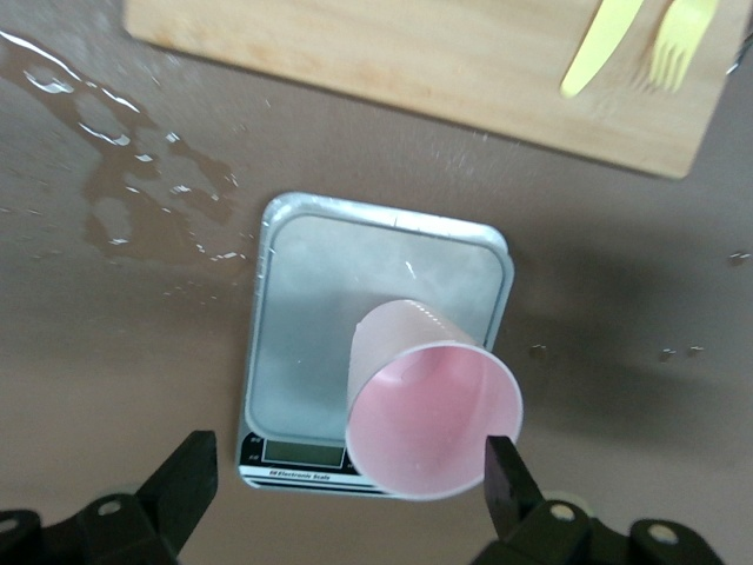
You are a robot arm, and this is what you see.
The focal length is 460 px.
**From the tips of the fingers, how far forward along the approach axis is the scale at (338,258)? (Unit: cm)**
9 centimeters.

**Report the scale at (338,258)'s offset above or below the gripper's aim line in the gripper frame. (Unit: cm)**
Up: 7 centimeters.

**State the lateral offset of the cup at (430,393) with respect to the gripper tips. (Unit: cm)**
Right: 4 centimeters.

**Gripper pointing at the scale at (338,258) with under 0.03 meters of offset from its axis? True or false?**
False.

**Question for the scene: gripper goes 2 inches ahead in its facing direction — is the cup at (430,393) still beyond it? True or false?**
True.

